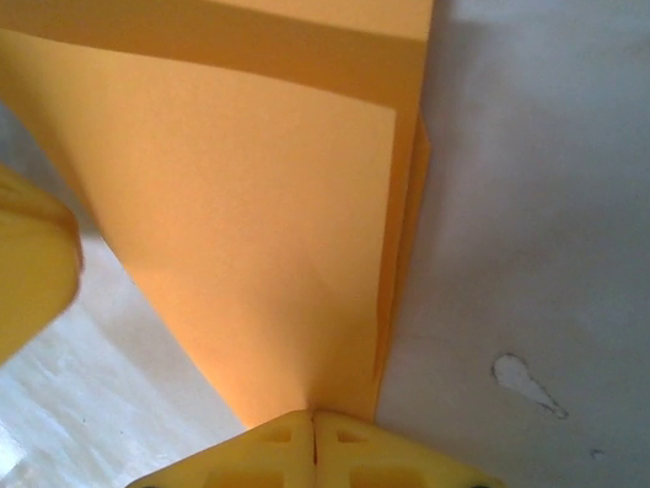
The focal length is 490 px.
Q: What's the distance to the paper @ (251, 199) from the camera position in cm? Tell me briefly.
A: Close to 7.5 cm.
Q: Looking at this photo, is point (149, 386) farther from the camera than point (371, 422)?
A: Yes
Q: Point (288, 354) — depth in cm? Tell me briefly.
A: Roughly 8.6 cm from the viewpoint.
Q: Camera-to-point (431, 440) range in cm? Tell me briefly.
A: 8.1 cm or so.
